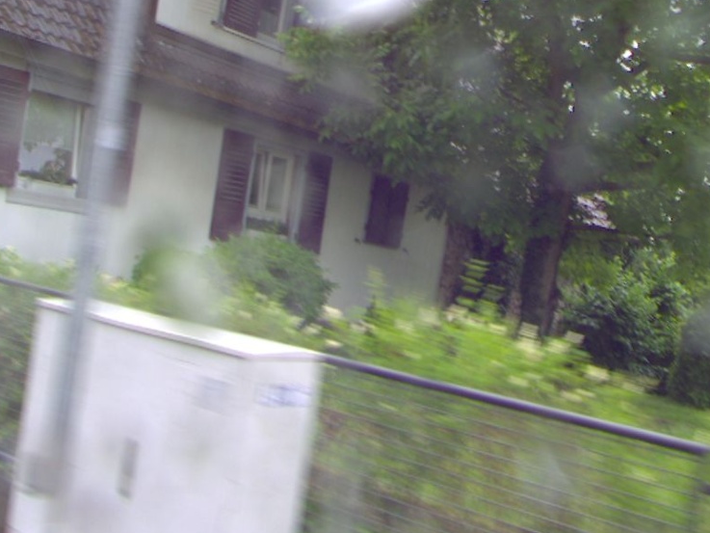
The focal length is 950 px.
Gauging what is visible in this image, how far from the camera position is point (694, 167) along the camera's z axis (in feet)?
33.8

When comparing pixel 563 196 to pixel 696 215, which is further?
pixel 563 196

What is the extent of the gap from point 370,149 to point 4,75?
5.38 meters

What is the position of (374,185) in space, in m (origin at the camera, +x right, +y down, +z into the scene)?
(0.33, -1.28, 15.56)

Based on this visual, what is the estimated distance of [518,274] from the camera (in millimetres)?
17866

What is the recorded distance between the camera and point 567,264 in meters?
16.5

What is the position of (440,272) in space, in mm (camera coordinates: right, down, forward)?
(1593, 98, 17435)

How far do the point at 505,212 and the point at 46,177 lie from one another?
6167 millimetres

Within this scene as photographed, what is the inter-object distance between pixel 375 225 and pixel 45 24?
6.46 m

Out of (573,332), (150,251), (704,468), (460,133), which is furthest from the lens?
(573,332)

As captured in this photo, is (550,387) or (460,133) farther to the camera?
(550,387)

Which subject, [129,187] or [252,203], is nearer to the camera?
[129,187]

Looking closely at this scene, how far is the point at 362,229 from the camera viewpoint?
15.5m

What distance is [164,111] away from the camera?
12.3 m

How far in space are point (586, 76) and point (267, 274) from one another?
14.7 ft

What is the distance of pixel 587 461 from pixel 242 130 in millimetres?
7025

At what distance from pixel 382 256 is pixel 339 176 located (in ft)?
5.83

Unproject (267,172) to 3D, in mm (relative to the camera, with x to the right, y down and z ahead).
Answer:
(-1279, -1343, 14062)

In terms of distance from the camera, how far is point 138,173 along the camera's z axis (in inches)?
477

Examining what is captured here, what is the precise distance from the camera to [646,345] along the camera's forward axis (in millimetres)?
17792

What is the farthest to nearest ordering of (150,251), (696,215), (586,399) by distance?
(586,399) > (696,215) > (150,251)

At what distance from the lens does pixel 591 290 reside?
18571 millimetres

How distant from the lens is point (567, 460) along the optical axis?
8312 millimetres
